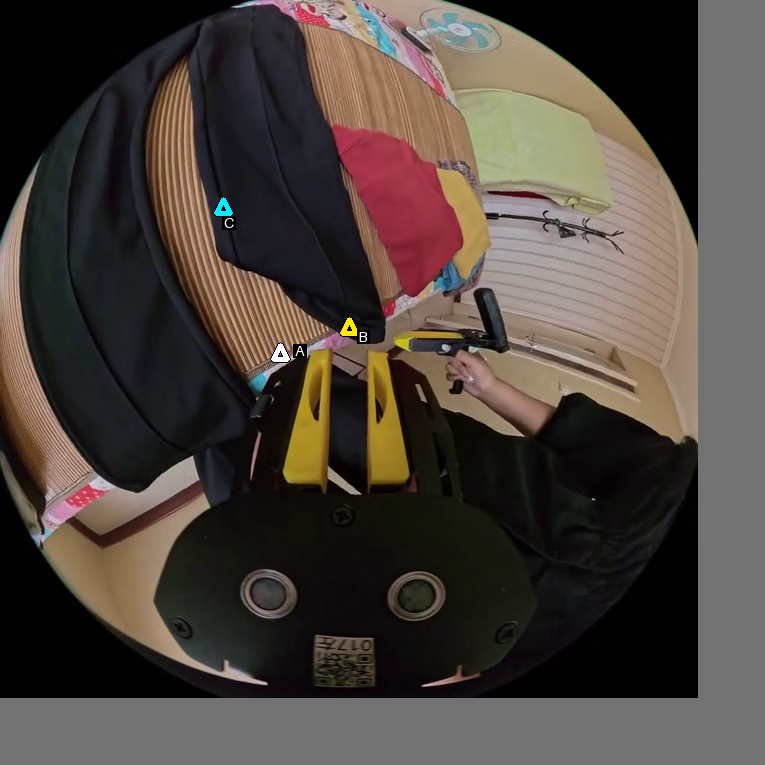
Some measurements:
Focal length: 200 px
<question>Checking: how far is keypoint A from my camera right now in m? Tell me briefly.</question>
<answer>Somewhere near 0.262 meters.</answer>
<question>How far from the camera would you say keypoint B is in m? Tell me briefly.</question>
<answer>0.292 meters or so.</answer>
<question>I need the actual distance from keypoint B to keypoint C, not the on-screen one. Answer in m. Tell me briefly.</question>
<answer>Best guess: 0.221 meters.</answer>
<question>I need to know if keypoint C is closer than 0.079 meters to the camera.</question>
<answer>No.</answer>
